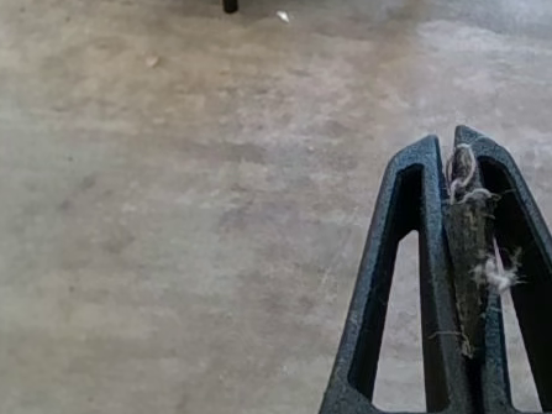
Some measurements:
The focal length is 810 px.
how far away is the spot at <250, 105> from the camera in this shot
[A] 17.1 feet [B] 8.8 feet [C] 4.6 feet
-> C
What's the distance to the spot at <209, 27> from the camera position?
[A] 5.0 feet [B] 10.7 feet
-> A
How far are the spot at <474, 3> and the spot at <250, 105> from each other?
[A] 1.6 feet [B] 2.7 feet [C] 4.4 feet [D] 7.3 feet
-> A
Determine the distance from the spot at <317, 69> to the spot at <209, 27>.
[A] 0.8 feet [B] 1.4 feet
-> A
The spot at <474, 3> — depth?
[A] 2.6 feet [B] 5.0 feet [C] 1.4 feet [D] 9.3 feet
-> B
